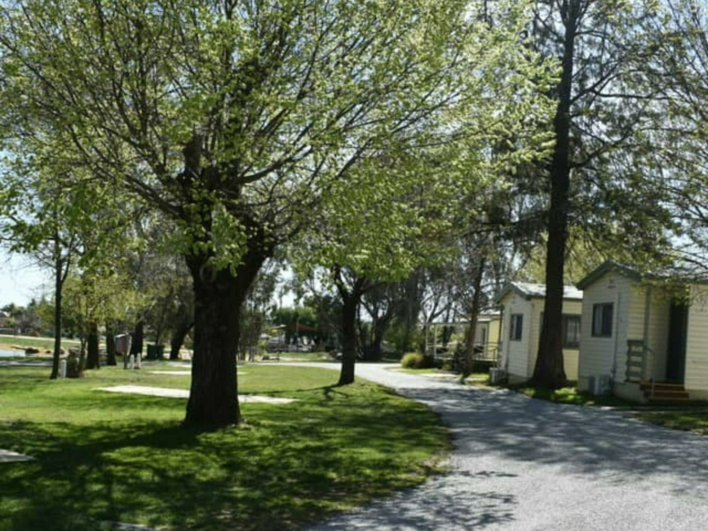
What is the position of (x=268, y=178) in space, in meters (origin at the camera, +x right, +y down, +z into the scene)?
(-1.32, -1.34, 12.98)

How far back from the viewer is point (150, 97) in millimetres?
11039

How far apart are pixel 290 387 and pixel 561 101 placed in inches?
444

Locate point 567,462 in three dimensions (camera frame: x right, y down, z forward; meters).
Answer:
(2.76, 2.55, 10.89)

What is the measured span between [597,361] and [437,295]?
29.2 m

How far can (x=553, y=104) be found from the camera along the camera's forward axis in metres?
12.4

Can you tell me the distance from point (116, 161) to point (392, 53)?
3.86 m

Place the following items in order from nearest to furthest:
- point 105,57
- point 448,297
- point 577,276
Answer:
1. point 105,57
2. point 577,276
3. point 448,297

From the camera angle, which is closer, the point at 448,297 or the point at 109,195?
the point at 109,195

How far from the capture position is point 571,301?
29562 mm

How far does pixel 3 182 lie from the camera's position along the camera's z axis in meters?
10.5

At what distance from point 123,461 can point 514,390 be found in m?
17.7

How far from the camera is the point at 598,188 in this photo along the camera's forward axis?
23.3 meters

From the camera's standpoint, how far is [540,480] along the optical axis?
9625 millimetres

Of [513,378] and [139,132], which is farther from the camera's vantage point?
[513,378]

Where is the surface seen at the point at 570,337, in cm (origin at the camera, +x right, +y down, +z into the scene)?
(763, 255, 2973)

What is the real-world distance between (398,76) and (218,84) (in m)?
2.32

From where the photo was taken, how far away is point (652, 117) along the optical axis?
18250 millimetres

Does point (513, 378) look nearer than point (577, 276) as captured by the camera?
Yes

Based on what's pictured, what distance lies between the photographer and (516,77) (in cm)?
1176

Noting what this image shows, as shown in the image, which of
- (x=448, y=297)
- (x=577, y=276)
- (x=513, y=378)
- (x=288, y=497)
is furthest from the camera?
(x=448, y=297)

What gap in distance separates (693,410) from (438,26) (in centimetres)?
1268

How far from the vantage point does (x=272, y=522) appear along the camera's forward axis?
754 centimetres
